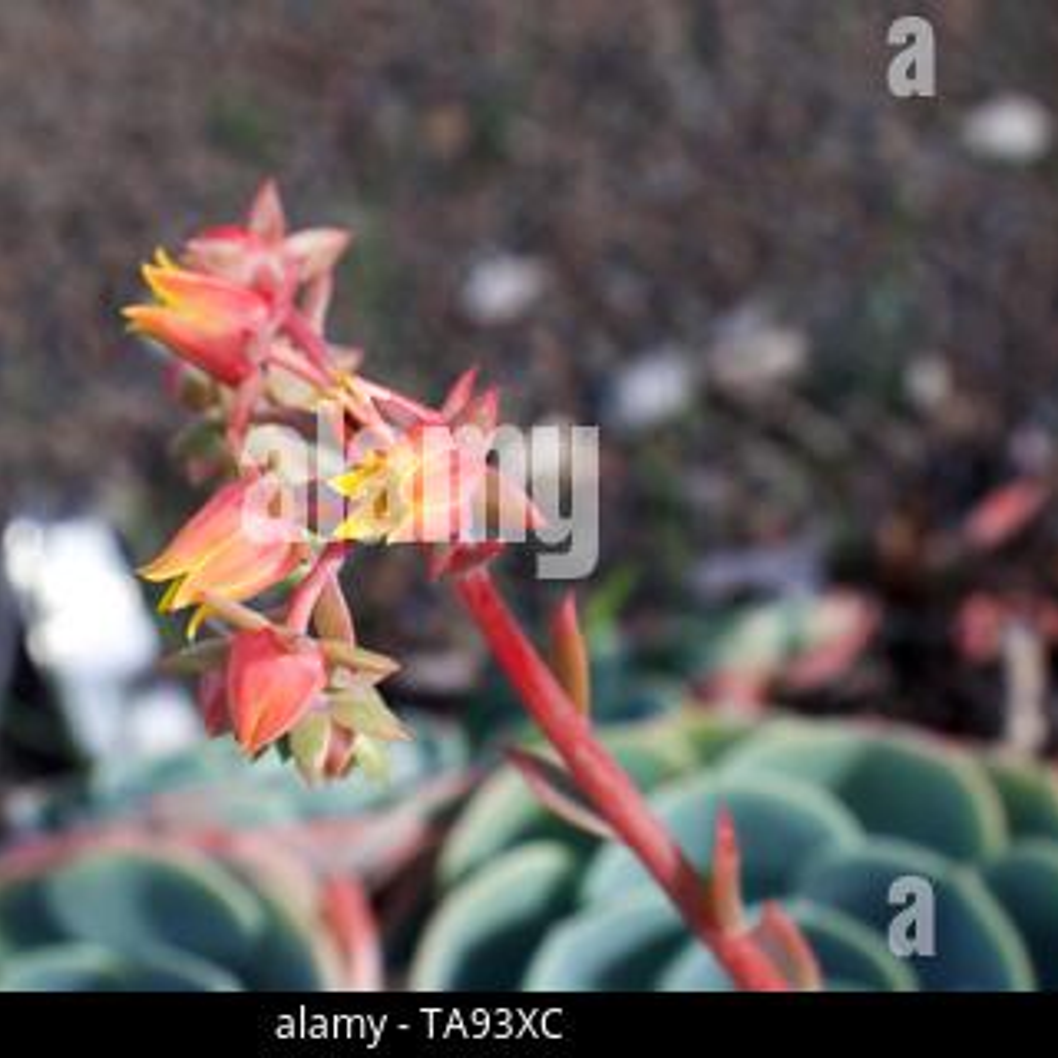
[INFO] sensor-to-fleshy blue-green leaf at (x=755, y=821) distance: 521 mm
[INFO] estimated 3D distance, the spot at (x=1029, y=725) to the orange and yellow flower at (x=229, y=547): 319 mm
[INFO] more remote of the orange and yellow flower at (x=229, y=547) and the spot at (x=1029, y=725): the spot at (x=1029, y=725)
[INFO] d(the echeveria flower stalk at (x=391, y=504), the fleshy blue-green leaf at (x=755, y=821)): 157 mm
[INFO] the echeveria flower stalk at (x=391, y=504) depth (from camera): 380 mm
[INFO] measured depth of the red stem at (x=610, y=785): 414 mm
